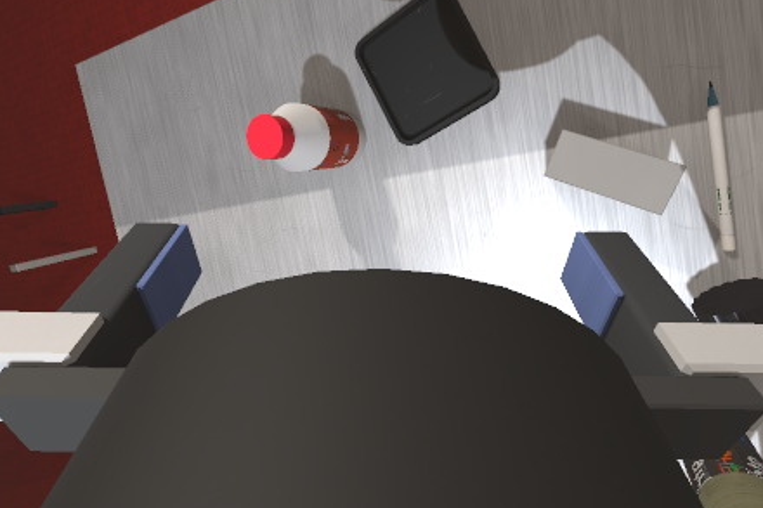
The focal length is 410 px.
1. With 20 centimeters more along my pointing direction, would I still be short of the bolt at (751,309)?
no
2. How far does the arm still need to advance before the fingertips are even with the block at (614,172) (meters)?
I'd say 0.135 meters.
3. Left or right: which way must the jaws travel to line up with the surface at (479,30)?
Right, no doubt.
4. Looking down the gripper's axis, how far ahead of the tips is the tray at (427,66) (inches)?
Approx. 9.8 inches.
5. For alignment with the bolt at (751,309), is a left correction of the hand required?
no
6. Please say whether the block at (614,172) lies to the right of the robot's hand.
yes
